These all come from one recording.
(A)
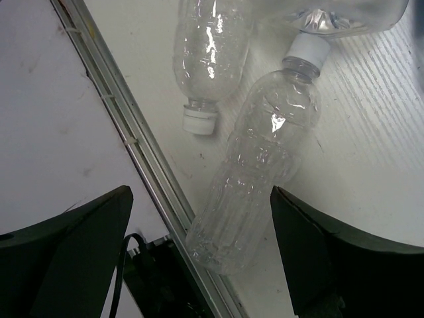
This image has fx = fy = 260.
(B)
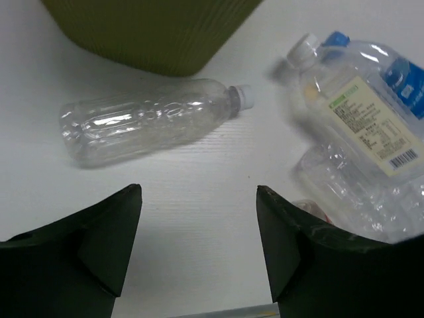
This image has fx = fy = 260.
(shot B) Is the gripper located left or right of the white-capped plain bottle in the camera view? right
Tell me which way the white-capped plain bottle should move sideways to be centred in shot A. left
